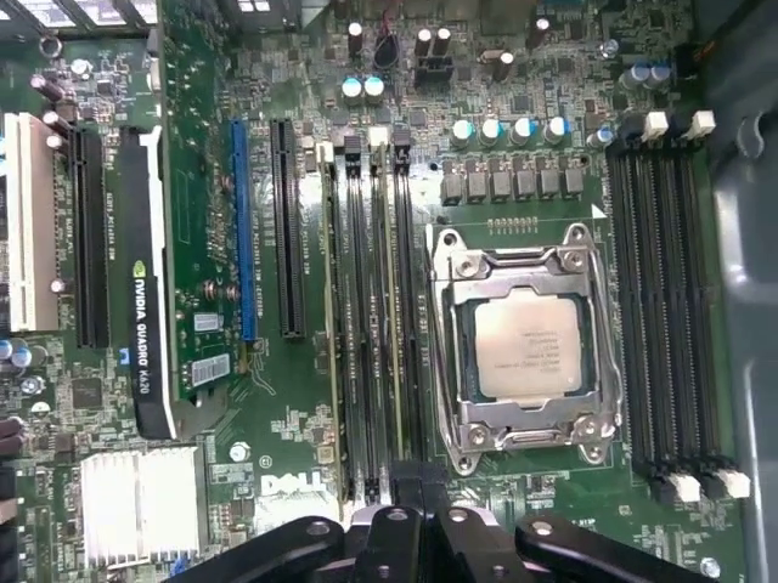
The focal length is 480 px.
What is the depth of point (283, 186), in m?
0.201
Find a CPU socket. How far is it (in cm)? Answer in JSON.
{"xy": [528, 377], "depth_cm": 19.8}
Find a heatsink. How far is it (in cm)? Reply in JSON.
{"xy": [141, 497], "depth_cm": 18.7}
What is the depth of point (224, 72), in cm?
18.8
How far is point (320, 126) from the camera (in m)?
0.206
